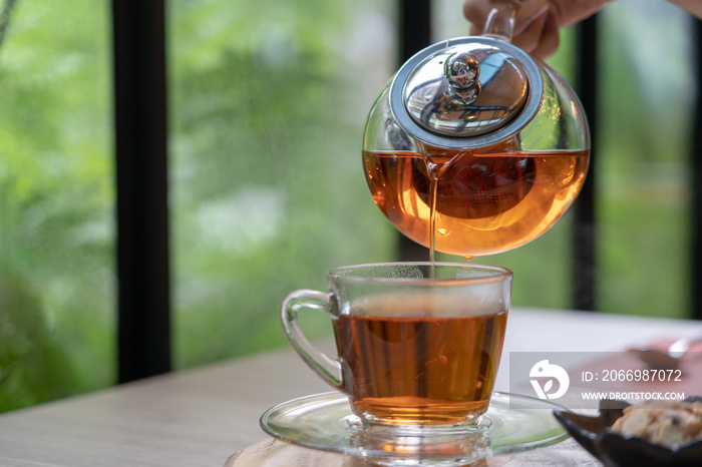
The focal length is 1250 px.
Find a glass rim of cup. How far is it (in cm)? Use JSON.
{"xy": [423, 280], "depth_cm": 54.8}
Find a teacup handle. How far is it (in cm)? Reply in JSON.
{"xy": [303, 343], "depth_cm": 58.8}
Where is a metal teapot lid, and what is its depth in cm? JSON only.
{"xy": [466, 92], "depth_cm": 59.7}
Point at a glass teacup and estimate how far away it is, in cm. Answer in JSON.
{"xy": [409, 339], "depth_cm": 56.0}
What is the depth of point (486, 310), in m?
0.57
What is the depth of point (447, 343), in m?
0.56
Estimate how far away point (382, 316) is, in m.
0.56
